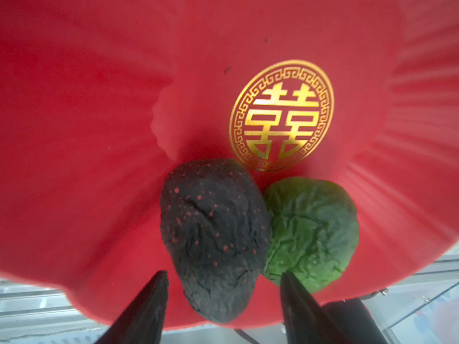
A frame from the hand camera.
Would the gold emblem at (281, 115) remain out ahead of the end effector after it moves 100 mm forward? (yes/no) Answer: no
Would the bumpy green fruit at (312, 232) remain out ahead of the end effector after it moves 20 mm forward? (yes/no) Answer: no
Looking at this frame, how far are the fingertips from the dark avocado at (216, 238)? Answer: 0.032 m
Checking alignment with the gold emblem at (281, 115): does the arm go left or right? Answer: right
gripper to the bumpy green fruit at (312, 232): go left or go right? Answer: right
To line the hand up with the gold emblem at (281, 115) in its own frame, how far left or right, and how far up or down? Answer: 0.029 m to the right / 0.067 m up
